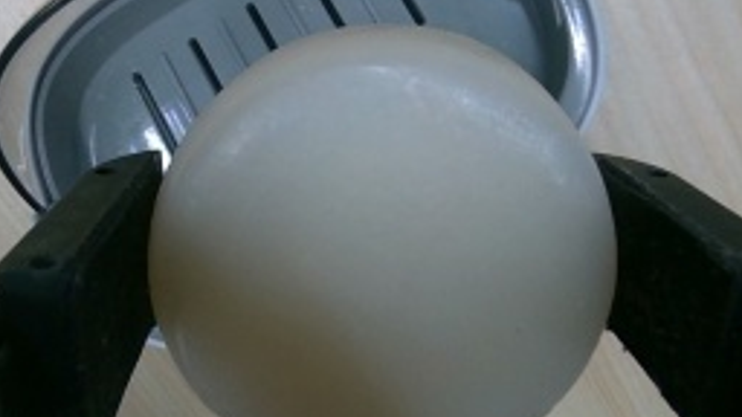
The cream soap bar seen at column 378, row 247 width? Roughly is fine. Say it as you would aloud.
Six centimetres
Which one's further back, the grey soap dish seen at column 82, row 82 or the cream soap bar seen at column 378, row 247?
The grey soap dish
